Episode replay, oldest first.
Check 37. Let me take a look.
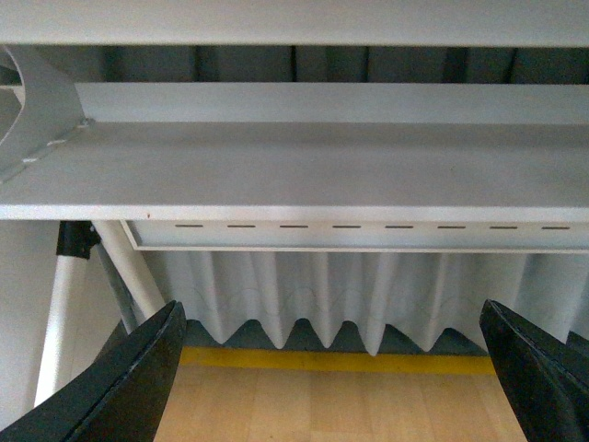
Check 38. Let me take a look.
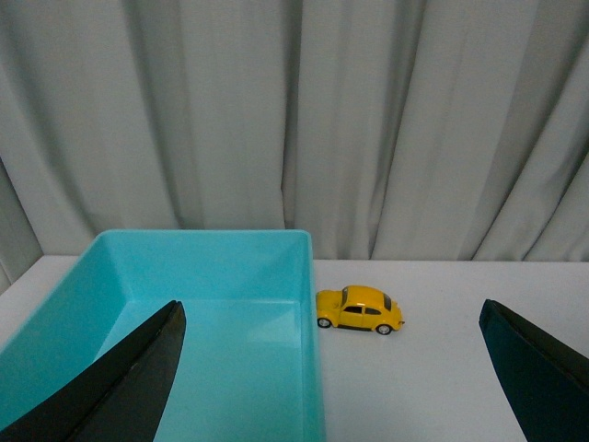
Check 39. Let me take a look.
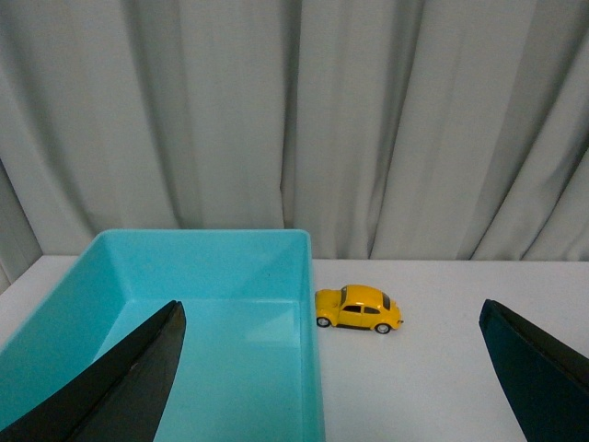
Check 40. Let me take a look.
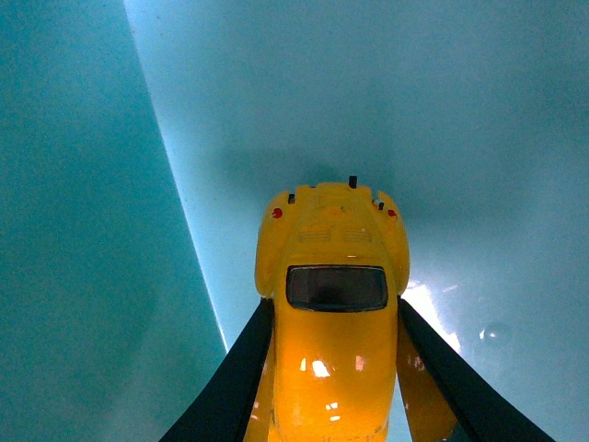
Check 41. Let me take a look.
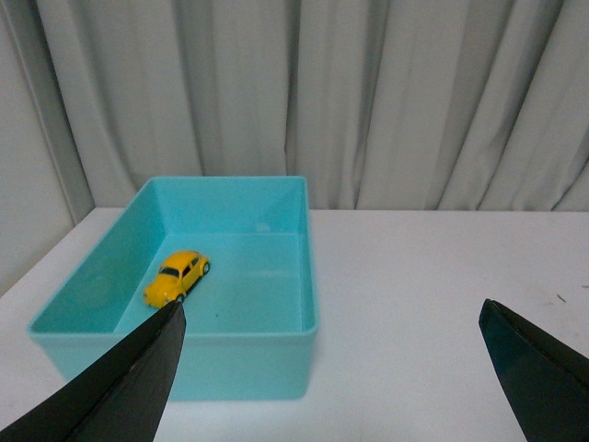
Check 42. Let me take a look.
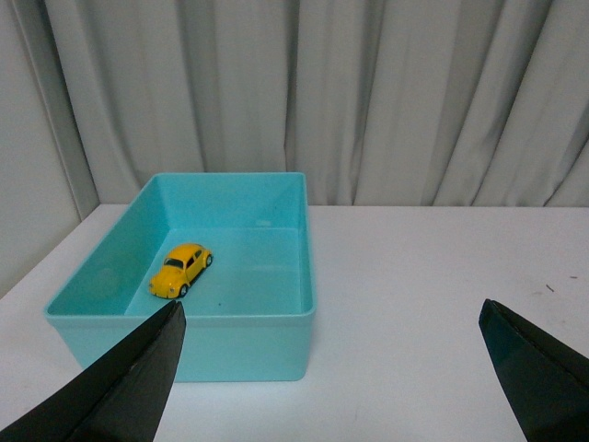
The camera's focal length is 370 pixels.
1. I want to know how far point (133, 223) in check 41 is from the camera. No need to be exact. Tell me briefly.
48 cm or so.
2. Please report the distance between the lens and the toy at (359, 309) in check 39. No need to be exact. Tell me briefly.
It's 41 cm away.
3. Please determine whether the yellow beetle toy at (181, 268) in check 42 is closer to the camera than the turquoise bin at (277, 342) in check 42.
no
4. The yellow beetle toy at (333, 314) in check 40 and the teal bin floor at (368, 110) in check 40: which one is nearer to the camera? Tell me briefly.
It looks like the yellow beetle toy is nearer.
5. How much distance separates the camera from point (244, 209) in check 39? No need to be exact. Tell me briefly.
About 49 cm from the camera.
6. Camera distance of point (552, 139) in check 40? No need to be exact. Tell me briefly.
Around 12 cm.
